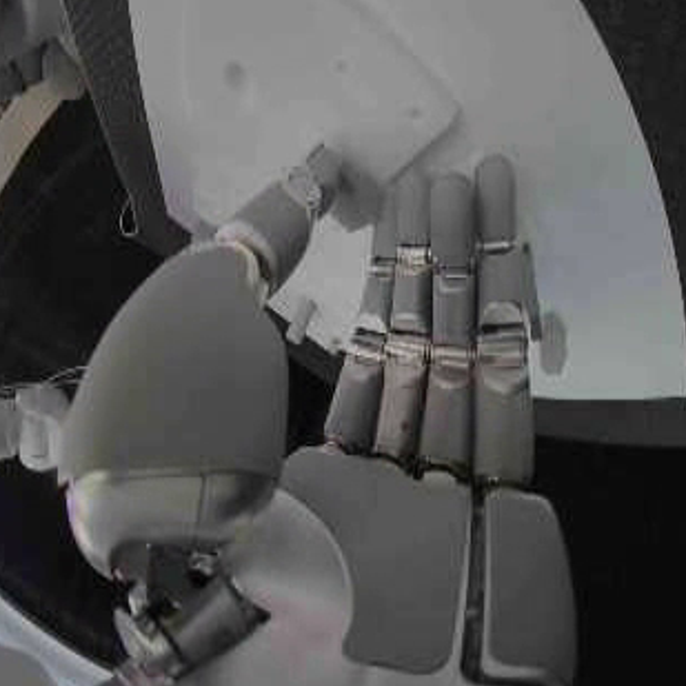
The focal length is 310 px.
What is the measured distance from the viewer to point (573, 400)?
8.96 inches

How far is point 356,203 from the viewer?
0.142 meters

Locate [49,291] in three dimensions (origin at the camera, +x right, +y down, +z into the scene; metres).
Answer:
(-1.162, -0.109, 0.832)

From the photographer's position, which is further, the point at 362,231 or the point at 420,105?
the point at 362,231

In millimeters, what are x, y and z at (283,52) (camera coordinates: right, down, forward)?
(-21, -88, 90)

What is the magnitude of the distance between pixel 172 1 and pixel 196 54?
0.025 m

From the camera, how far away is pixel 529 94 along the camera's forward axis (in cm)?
7.5

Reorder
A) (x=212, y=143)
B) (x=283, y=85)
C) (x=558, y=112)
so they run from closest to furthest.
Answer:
(x=558, y=112)
(x=283, y=85)
(x=212, y=143)

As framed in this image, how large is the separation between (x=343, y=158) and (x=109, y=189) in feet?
4.708

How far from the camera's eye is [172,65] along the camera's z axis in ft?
0.378

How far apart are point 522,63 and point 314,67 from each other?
7.4 cm

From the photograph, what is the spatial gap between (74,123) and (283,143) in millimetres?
1599

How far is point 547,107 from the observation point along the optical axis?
7.5 cm

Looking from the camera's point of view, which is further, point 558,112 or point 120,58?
point 120,58

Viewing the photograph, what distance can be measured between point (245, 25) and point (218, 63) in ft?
0.089

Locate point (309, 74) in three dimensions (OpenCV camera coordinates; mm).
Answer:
(-11, -81, 94)

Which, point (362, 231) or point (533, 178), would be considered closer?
point (533, 178)

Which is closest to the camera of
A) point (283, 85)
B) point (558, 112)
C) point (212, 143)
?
point (558, 112)

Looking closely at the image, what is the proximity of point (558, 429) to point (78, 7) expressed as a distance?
53.0 cm

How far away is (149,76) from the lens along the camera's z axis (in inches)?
4.98

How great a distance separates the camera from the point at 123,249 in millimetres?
1035

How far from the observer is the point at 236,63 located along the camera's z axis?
10.0cm

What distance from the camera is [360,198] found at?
13.8cm
